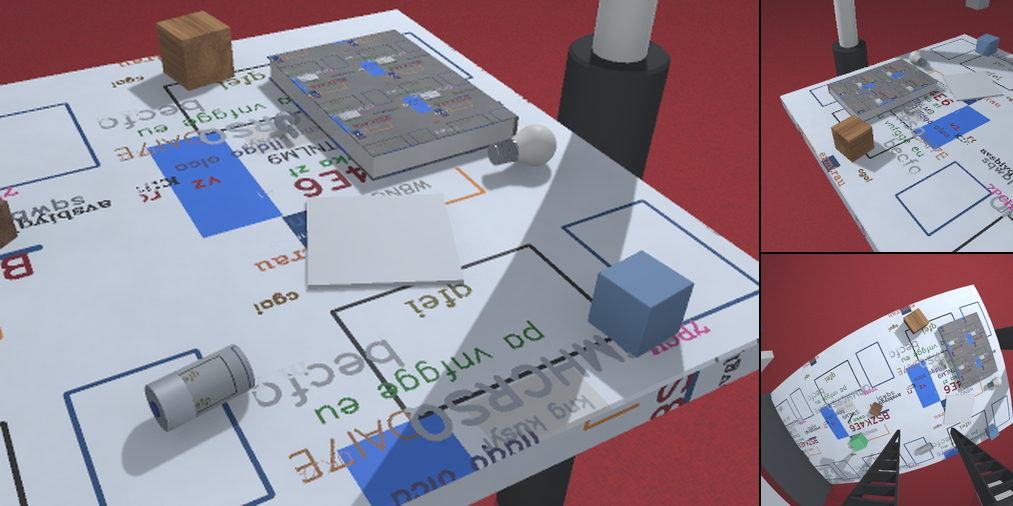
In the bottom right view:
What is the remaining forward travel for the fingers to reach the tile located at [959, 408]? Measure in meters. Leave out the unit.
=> 0.257
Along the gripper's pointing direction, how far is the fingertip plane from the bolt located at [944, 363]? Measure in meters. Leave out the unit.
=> 0.252
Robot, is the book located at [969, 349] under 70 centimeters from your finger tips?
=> yes
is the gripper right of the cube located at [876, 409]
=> yes
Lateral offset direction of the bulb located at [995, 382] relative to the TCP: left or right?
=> right
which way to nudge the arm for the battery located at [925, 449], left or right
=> right
